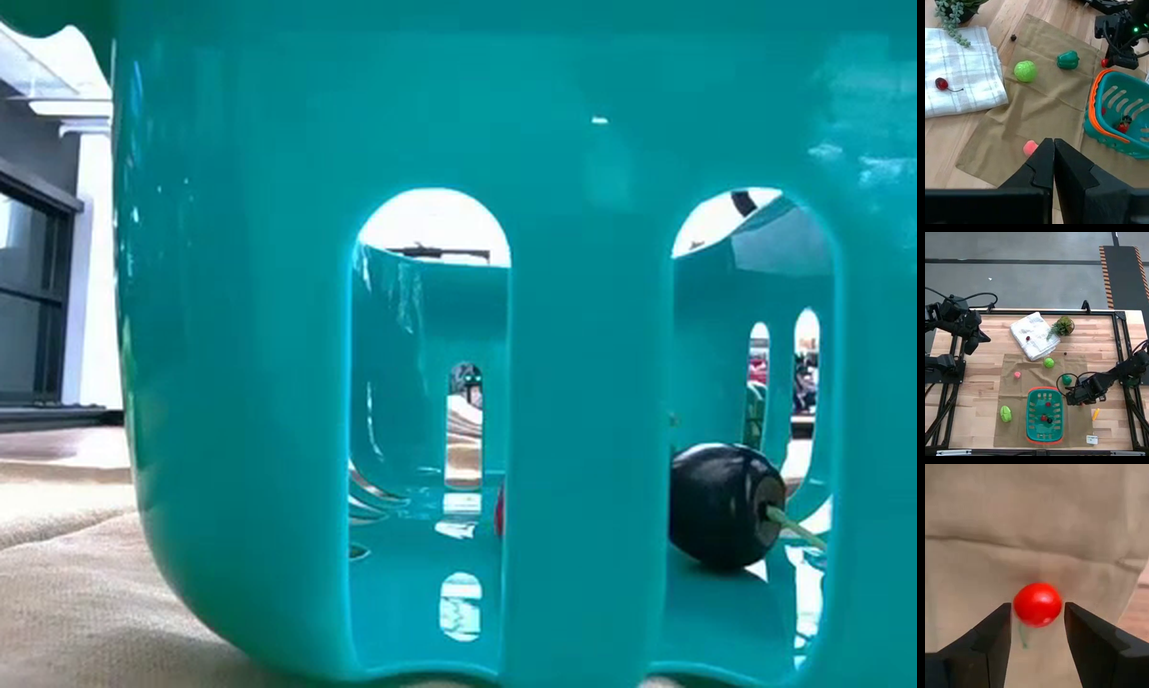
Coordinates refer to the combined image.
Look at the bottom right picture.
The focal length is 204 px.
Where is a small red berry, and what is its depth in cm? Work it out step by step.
Pixel: (1037, 604)
Edges: (1021, 620), (1054, 588)
Span in pixels = √((1054 - 1021)² + (620 - 588)²) = 46 px
Real span ≈ 2.4 cm
Depth = focal length · real span / span in pixels = 204 · 2.4 / 46 = 10.6 cm
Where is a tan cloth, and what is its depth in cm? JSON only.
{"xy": [1005, 519], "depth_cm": 10.3}
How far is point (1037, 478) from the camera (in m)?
0.092
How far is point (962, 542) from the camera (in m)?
0.110
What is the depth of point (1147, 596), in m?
0.119
